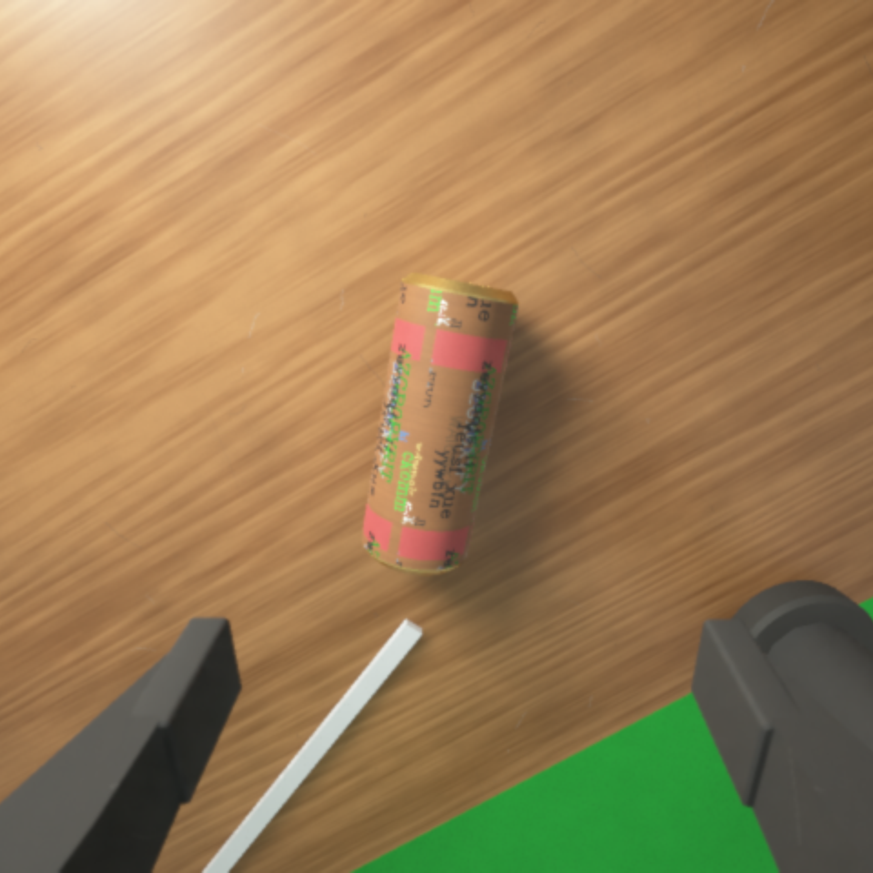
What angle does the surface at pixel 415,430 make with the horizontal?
24°
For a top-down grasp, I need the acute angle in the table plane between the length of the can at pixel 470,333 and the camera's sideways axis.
80°
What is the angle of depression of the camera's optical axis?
74°
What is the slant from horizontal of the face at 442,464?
8°
